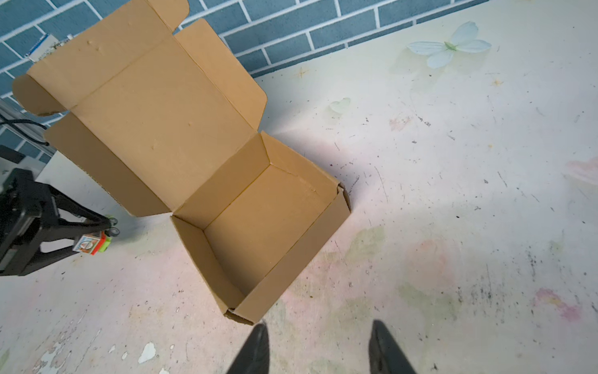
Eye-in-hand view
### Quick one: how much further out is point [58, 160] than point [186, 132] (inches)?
13.3

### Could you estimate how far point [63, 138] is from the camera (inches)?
11.7

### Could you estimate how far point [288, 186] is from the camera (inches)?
14.6

